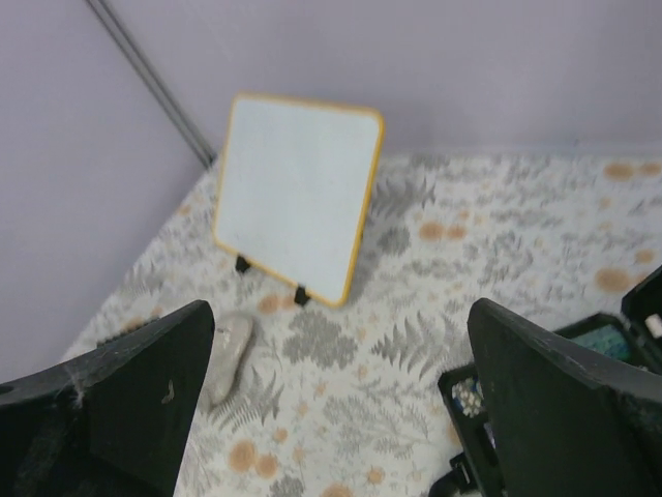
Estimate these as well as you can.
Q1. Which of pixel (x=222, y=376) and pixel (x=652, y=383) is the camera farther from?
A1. Pixel (x=222, y=376)

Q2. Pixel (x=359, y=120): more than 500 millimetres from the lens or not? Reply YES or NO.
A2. YES

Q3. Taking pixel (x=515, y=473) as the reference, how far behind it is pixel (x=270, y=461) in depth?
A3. 455 millimetres

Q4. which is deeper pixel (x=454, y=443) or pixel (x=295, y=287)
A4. Pixel (x=295, y=287)

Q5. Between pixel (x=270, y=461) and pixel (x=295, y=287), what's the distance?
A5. 257 millimetres

